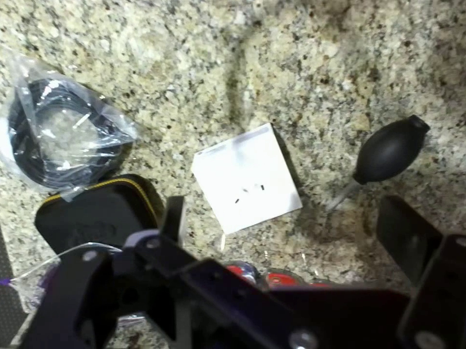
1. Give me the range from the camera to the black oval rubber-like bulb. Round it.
Approx. 15 in
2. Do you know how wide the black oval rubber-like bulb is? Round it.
Approx. 2 in
